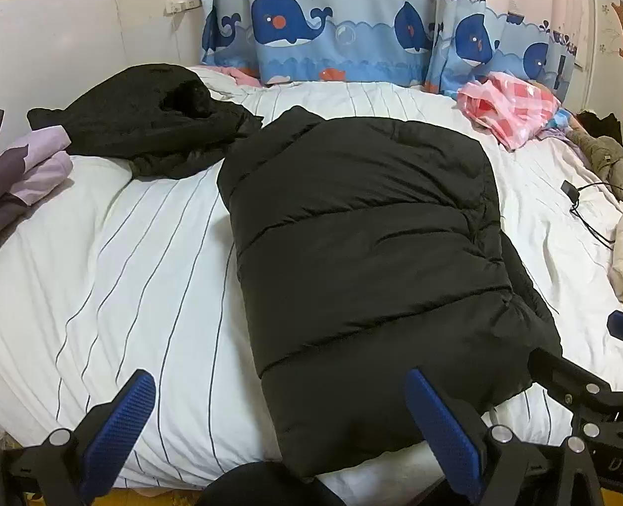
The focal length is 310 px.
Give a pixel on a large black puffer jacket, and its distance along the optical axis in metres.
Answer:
(369, 252), 0.264 metres

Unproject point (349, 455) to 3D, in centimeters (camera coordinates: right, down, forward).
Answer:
(3.1, 14.3, 18.4)

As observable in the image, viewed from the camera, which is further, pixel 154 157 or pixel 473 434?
pixel 154 157

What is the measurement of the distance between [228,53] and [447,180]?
136.8cm

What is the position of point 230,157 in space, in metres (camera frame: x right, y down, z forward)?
(-0.123, -0.150, 0.451)

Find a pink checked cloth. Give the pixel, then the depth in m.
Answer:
(508, 103), 0.994 m

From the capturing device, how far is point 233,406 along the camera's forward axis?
31.5cm

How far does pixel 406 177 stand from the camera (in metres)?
0.317

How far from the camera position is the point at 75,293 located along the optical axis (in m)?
0.409

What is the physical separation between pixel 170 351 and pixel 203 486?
0.192 meters

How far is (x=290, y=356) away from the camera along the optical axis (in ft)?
0.759

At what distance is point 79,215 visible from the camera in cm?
51.4

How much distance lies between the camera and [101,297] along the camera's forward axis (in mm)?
422

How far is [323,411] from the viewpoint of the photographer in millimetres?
198

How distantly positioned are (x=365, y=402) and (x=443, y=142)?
0.305 meters

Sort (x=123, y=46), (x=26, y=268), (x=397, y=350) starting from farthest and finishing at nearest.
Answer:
(x=123, y=46), (x=26, y=268), (x=397, y=350)

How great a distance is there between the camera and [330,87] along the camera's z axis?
46.27 inches

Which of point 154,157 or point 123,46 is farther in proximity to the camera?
point 123,46

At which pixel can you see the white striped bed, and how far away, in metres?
(104, 277), 0.458 metres

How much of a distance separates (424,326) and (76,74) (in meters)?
1.522
